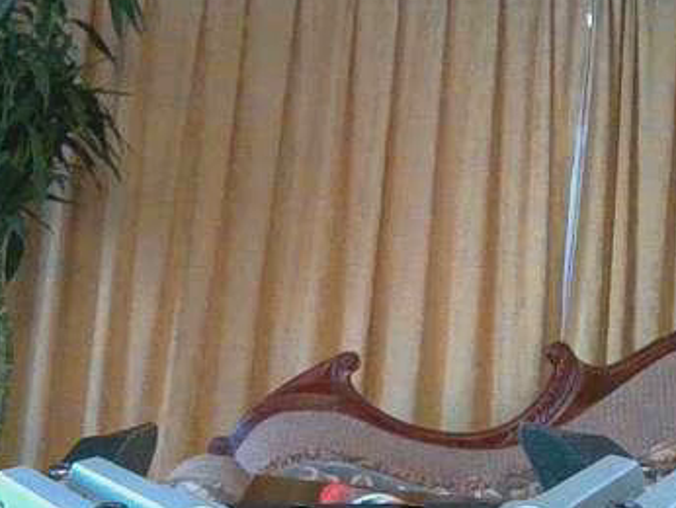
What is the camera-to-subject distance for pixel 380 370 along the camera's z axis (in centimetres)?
255.9

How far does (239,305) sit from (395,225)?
0.59 m

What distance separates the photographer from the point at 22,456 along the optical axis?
242.7 cm

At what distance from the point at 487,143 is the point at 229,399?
47.82 inches

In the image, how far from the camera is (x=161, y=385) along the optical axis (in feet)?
8.46

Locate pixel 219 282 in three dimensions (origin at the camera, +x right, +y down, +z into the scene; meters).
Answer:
(-0.401, 0.096, 2.584)

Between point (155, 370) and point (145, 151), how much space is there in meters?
0.75

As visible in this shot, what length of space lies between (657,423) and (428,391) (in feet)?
2.59

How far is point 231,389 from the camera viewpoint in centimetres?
255.0

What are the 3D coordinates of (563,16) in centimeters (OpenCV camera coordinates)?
(75.9, -80.2, 263.5)

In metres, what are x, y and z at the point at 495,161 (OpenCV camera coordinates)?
(0.523, -0.310, 2.605)

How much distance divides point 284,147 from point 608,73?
112.0 centimetres

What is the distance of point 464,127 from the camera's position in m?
2.61

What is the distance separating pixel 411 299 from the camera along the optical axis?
2559 mm

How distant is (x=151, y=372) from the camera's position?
257.4cm

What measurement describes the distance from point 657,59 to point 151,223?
1.80m

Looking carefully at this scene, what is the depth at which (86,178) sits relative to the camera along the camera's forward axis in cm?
260.4

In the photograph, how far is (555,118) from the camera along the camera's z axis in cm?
260.7
